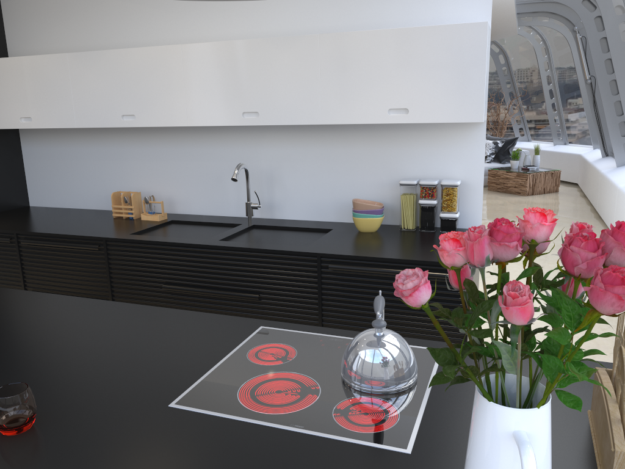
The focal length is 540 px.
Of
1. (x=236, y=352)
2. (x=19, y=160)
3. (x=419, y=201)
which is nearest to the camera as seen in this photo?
(x=236, y=352)

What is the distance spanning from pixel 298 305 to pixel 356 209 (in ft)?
2.35

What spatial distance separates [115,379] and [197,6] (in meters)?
2.94

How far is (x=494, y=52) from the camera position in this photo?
12786 millimetres

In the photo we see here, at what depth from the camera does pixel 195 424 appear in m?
1.34

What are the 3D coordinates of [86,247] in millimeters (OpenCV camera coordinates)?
(-1444, 80, 3464)

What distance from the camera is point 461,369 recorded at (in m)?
0.86

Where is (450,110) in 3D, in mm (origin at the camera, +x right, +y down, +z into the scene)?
(756, -679, 2972)

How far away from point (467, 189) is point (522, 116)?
35.3 feet

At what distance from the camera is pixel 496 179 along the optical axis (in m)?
10.3

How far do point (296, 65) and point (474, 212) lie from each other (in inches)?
55.8

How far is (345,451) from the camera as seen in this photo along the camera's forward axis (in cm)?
122

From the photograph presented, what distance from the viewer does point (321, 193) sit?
3708mm

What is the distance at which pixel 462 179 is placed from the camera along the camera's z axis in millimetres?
3360

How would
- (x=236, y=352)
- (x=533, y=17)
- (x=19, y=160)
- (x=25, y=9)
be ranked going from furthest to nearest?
(x=533, y=17) → (x=19, y=160) → (x=25, y=9) → (x=236, y=352)

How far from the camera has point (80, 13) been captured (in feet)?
13.3

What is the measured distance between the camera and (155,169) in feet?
13.6

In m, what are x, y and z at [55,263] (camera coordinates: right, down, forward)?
(-1.72, 0.19, 3.63)

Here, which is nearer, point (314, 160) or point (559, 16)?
point (314, 160)

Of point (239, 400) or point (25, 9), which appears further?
point (25, 9)

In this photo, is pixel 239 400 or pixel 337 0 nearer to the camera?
pixel 239 400

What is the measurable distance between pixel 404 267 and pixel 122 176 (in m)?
2.54

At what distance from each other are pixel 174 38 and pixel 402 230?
2.11 meters
